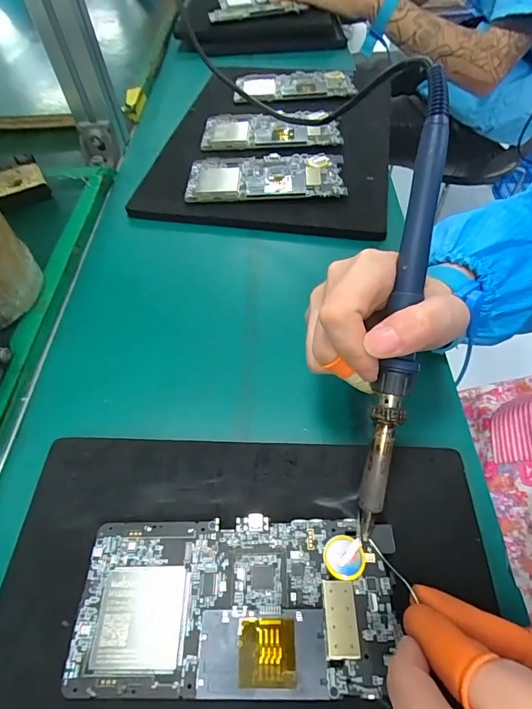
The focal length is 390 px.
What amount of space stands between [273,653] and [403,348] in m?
0.15

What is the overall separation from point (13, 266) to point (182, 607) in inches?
9.82

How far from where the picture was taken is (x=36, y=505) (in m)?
0.22

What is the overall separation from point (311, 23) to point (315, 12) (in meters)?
0.04

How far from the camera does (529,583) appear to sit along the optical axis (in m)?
0.29

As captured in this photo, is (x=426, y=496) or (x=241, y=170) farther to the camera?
(x=241, y=170)

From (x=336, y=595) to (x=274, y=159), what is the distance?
38.8 centimetres

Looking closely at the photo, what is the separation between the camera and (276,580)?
0.19m

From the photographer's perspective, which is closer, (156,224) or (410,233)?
(410,233)

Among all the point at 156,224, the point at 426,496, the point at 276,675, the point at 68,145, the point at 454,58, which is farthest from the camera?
the point at 454,58

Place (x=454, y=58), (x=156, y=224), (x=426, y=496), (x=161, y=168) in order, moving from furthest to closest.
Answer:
(x=454, y=58)
(x=161, y=168)
(x=156, y=224)
(x=426, y=496)

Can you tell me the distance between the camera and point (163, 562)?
7.92 inches

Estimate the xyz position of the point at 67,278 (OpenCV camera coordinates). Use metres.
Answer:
(-0.171, -0.066, 0.338)

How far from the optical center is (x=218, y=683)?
169mm

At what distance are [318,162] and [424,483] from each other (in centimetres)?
31.8

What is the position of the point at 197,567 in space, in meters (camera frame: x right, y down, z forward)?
(-0.035, 0.108, 0.200)

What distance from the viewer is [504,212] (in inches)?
10.90

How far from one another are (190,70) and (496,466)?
0.70 m

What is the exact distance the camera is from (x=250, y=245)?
37.4 centimetres

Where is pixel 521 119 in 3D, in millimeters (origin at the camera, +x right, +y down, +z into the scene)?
(490, -450, 750)

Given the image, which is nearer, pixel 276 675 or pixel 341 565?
pixel 276 675

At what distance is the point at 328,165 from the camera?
0.39 meters

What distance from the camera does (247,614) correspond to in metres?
0.19
